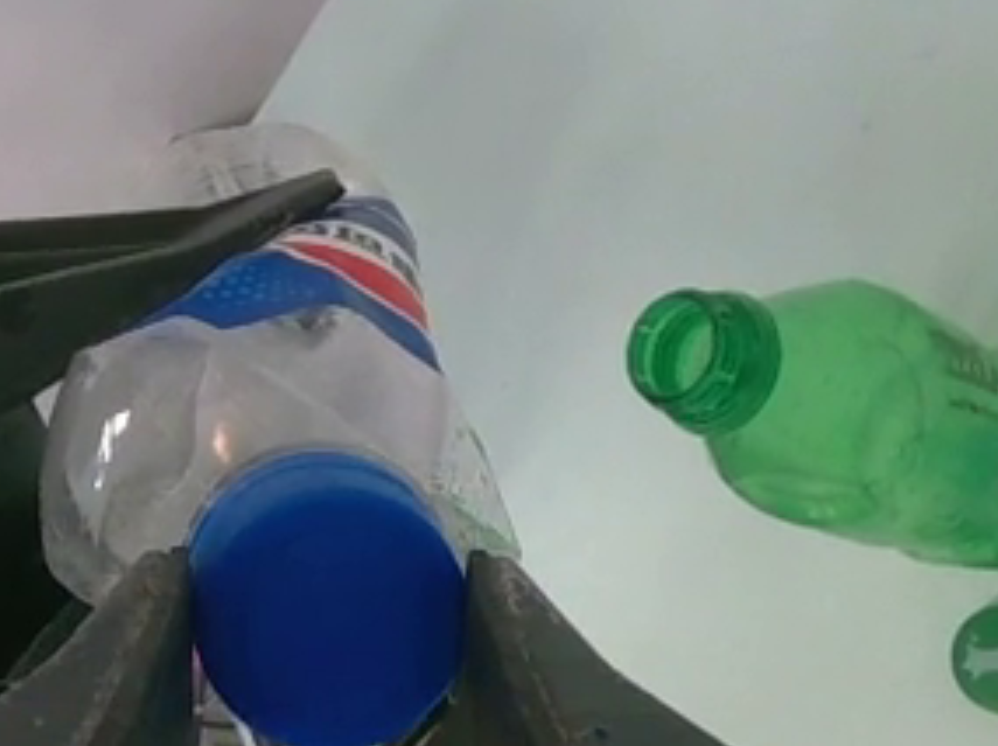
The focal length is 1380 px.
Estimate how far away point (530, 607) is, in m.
0.123
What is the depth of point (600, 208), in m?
0.539
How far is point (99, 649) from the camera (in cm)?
11.2
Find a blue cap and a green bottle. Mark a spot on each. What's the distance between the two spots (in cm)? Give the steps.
Blue cap: at (323, 569), depth ≈ 14.4 cm
Green bottle: at (856, 415), depth ≈ 30.5 cm
Gap across the image ≈ 11.8 cm
Depth gap = 30.5 − 14.4 = 16.1 cm
Distance = √(gap across the image² + depth gap²) = √(11.8² + 16.1²) = 20.0 cm
